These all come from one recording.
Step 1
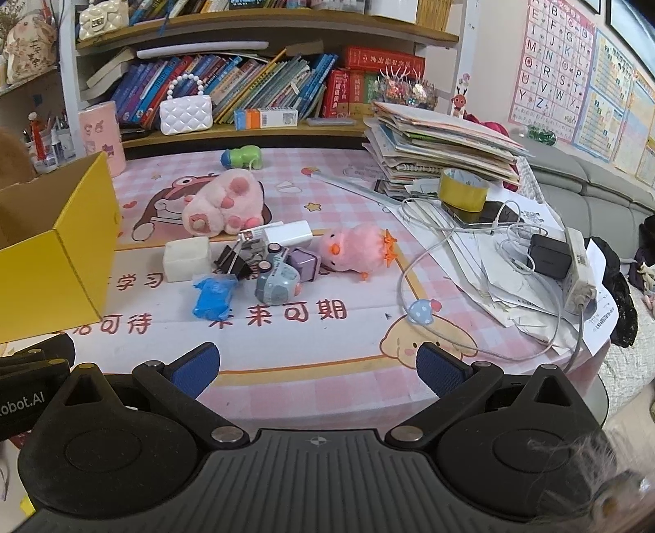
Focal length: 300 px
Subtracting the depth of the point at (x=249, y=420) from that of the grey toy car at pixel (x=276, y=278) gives 67 mm.
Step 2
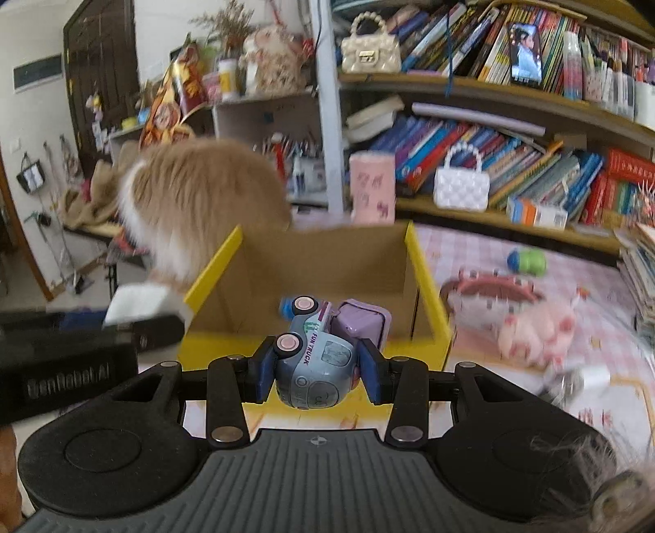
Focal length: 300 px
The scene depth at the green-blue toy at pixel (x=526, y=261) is 452 mm.
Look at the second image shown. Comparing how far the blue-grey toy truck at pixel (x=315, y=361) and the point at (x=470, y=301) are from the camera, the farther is the point at (x=470, y=301).
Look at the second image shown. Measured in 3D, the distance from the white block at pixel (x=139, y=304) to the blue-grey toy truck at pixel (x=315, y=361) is 113 mm.
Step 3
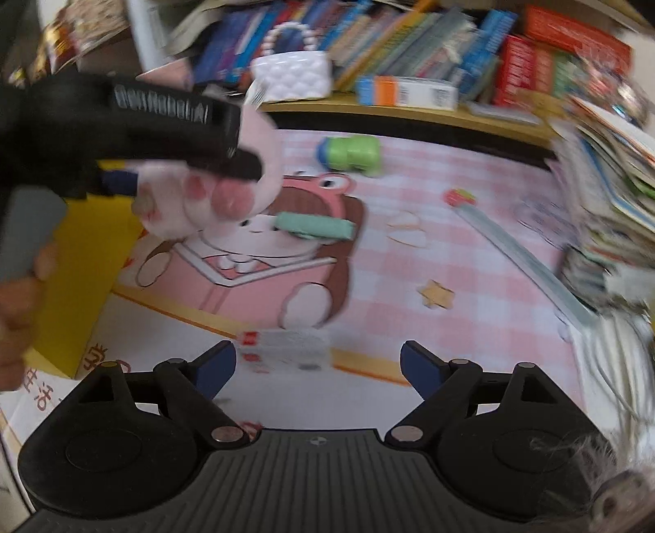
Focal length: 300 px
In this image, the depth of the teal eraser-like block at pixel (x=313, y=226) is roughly 266 mm.
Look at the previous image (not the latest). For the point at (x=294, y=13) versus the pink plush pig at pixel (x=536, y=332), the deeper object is the point at (x=294, y=13).
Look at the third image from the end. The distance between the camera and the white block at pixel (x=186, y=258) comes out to 312 mm.
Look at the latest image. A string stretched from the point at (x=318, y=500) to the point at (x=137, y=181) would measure 205 mm.
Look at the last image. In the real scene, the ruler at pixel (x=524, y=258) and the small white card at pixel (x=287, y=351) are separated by 222 mm, point to point.
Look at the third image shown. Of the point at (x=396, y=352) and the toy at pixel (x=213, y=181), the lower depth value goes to the toy at pixel (x=213, y=181).
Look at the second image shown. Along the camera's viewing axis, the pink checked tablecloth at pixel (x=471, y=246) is 570 mm out.
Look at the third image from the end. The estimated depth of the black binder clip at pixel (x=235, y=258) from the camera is 329 mm.
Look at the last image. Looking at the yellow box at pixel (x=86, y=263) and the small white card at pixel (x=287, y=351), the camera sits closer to the small white card.
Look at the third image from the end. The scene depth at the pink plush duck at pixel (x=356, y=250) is 323 mm.
